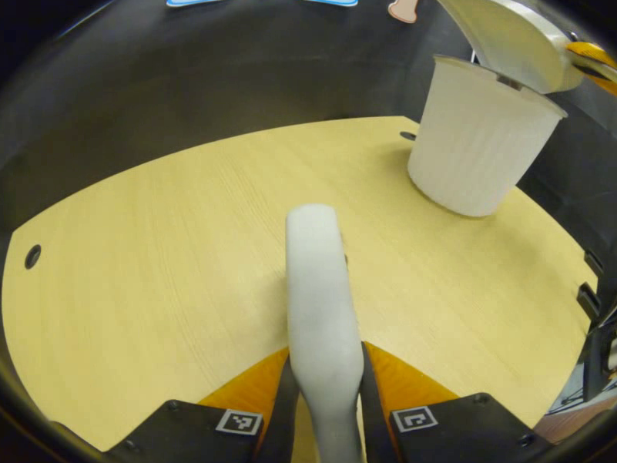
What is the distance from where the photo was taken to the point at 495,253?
281mm

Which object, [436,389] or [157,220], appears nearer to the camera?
[436,389]

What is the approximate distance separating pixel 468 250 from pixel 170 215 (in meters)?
0.393

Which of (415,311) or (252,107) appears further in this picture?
(252,107)

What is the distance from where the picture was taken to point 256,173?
34.6 centimetres

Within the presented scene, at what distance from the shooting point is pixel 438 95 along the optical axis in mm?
241

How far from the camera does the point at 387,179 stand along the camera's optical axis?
365 mm

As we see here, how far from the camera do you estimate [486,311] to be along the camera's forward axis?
213 millimetres

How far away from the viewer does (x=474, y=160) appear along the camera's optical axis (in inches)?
9.87

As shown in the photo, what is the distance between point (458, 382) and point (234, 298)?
0.235 m

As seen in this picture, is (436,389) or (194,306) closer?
(436,389)

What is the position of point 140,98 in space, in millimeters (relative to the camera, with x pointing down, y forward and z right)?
(-236, 263, -267)

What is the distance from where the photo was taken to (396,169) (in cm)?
38.8

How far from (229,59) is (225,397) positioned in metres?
0.454

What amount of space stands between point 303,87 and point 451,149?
30.8cm

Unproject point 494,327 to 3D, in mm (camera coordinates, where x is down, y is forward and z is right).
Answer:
(122, 199, 208)

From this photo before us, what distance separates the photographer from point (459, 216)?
326 mm
